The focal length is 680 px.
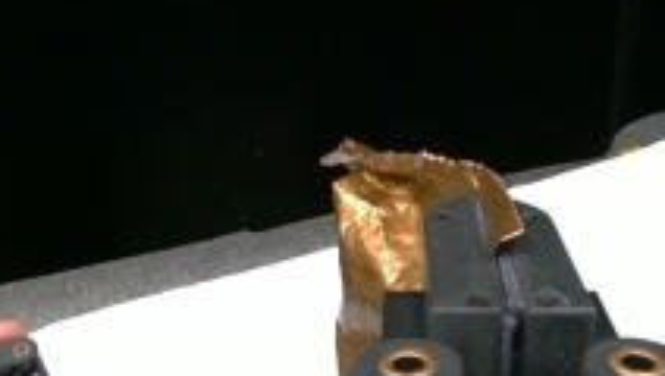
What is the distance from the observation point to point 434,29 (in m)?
1.10

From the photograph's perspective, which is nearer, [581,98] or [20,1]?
[20,1]

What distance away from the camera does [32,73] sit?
101.0cm

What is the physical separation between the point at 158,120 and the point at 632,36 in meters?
0.83

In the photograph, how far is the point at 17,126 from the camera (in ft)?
3.44

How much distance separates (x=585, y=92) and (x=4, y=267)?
3.436 ft

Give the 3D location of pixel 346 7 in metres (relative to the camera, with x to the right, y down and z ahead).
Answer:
(0.025, -0.274, 1.053)

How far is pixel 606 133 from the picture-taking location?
1.31 m

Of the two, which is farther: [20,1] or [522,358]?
[20,1]

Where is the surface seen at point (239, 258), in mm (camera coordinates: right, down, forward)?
(-155, 123, 1212)

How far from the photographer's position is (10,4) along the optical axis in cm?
95.4

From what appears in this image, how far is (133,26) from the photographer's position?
3.291 ft

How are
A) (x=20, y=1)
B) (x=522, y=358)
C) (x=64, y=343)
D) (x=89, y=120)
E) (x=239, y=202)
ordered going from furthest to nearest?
(x=239, y=202)
(x=89, y=120)
(x=20, y=1)
(x=64, y=343)
(x=522, y=358)

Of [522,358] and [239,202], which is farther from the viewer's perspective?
[239,202]

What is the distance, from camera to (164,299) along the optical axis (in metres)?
0.39

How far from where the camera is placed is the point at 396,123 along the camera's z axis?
1.19 m

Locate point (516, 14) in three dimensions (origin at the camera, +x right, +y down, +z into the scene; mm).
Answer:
(308, -291, 1118)

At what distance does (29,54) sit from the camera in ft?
3.27

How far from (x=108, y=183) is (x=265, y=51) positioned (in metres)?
0.33

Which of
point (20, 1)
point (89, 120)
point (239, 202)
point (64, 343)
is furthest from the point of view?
point (239, 202)

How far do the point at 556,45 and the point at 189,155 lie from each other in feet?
2.14

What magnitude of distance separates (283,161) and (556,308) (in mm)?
1111

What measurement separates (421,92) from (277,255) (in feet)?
1.23
